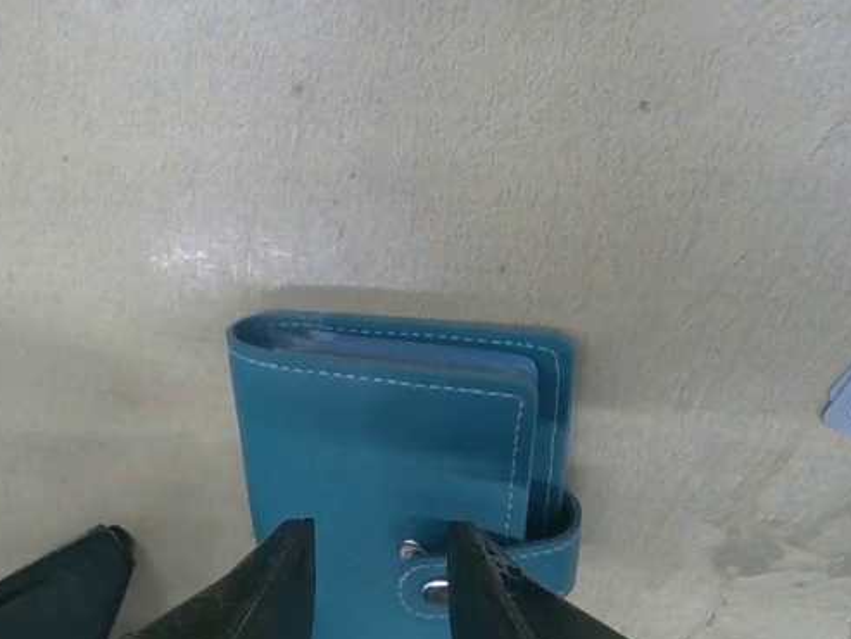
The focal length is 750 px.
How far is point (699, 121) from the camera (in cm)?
13.8
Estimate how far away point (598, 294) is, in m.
0.160
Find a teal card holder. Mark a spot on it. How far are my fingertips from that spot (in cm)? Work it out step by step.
Where the fingertips would meet: at (378, 544), depth ≈ 14.8 cm
Teal card holder: at (403, 413), depth ≈ 16.1 cm
Ahead = object depth − fingertip depth = 16.1 − 14.8 = 1.3 cm
Right of the fingertips ≈ 0.5 cm
Down from the fingertips ≈ -2.6 cm
Straight-line distance = √(ahead² + right² + down²) = √(1.3² + 0.5² + (-2.6)²) = 2.9 cm
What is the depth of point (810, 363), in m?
0.156
